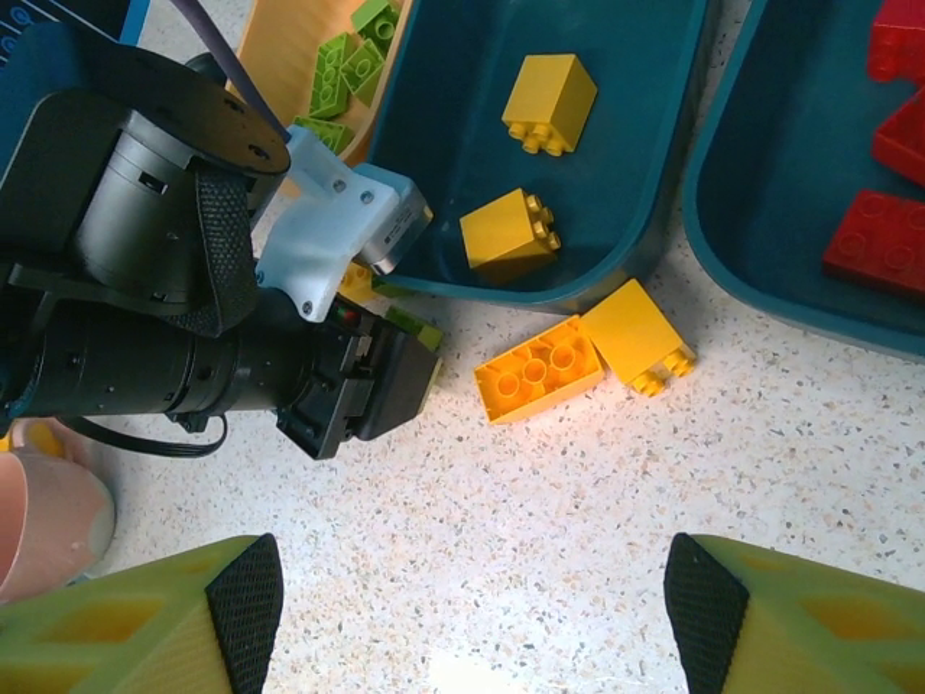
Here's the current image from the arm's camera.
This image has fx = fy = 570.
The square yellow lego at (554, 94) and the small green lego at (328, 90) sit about 0.215 m from each other.
